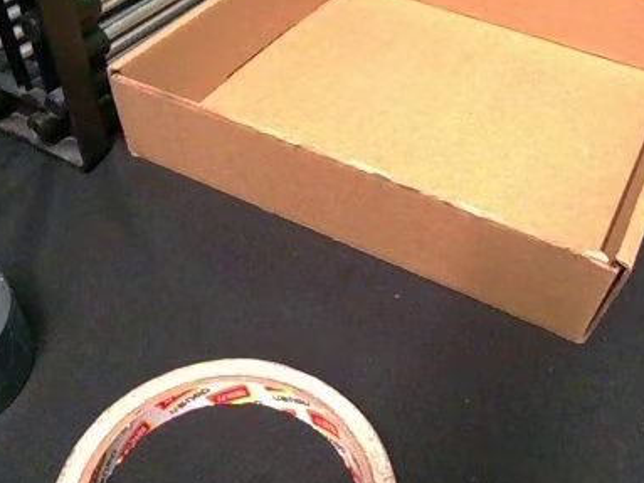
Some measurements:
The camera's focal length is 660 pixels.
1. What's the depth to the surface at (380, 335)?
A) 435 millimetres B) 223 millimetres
B
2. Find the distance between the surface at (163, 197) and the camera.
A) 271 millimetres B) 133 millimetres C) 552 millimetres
A
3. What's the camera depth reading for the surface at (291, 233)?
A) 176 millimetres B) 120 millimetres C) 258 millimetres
C
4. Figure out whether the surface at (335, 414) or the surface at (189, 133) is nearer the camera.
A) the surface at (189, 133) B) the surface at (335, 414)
B
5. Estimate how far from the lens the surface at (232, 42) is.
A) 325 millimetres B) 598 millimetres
A
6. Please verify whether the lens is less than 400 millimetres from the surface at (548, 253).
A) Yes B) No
A
